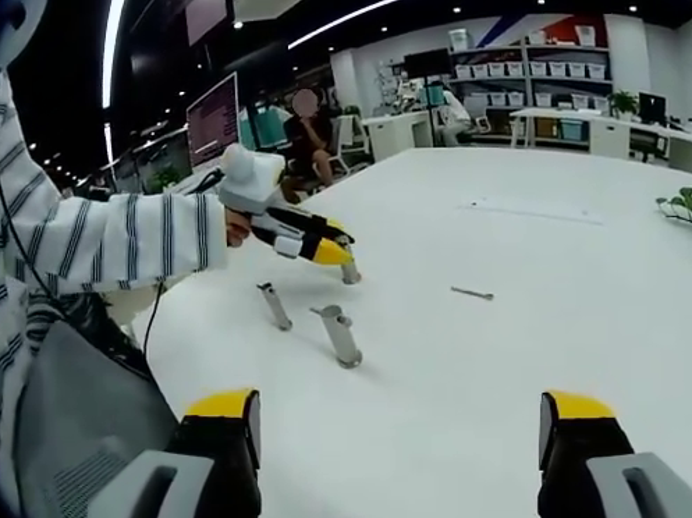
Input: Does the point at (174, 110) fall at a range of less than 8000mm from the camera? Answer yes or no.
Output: Yes
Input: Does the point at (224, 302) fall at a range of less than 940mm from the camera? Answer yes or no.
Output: Yes
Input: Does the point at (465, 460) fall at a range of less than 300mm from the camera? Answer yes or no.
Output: Yes
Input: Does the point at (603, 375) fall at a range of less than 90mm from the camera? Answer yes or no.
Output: No
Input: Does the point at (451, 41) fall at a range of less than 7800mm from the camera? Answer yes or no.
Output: Yes
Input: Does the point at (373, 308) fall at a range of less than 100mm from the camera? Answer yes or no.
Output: No
